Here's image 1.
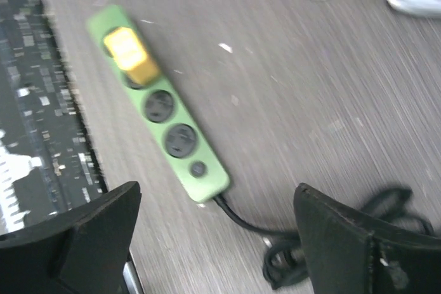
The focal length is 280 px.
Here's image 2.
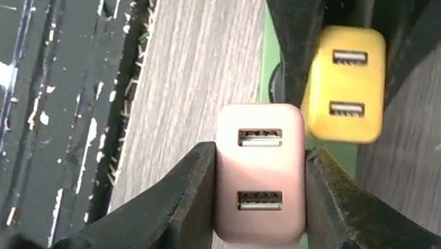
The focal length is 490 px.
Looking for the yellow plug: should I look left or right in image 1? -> left
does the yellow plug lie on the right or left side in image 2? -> right
